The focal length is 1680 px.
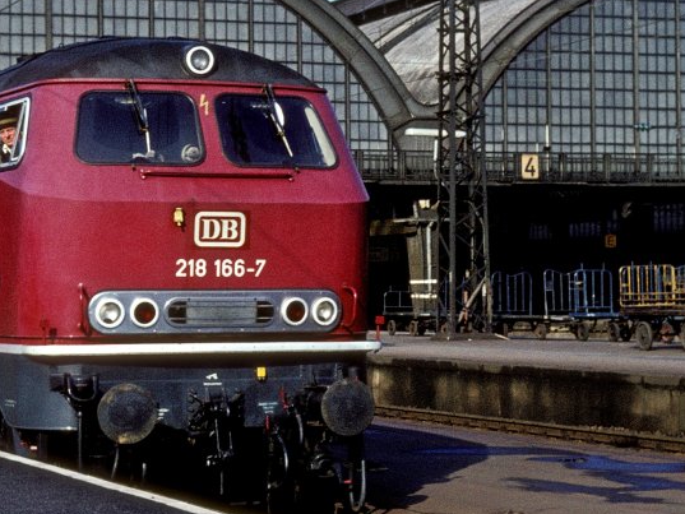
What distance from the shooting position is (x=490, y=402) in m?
25.1

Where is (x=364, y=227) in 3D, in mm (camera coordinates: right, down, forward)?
(180, -245, 14021)

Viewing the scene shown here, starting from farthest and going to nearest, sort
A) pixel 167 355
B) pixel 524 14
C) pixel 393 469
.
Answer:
pixel 524 14 → pixel 393 469 → pixel 167 355

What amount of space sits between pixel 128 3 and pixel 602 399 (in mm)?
52886

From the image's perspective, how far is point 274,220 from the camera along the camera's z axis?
13.6 metres

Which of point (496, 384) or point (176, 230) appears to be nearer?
point (176, 230)

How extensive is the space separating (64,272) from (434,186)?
5874cm

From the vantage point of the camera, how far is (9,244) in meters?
13.4

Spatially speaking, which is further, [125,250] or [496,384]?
[496,384]

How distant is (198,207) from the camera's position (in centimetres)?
1337

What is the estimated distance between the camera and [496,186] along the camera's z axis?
71.0 metres

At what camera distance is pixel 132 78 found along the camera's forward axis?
13.7m

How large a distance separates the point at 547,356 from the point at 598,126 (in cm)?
4253

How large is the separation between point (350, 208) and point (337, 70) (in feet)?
210

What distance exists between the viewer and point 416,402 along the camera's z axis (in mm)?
27330

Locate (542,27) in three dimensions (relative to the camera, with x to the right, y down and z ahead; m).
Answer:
(9.28, -10.64, 78.10)

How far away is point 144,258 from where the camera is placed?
516 inches

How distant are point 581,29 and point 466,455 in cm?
6334

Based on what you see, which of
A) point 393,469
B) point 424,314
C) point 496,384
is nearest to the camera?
point 393,469

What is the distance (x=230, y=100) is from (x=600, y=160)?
210 ft

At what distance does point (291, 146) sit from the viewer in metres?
14.0

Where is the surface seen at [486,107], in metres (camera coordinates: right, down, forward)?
(6.66, -6.90, 77.85)

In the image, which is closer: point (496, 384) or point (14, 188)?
point (14, 188)
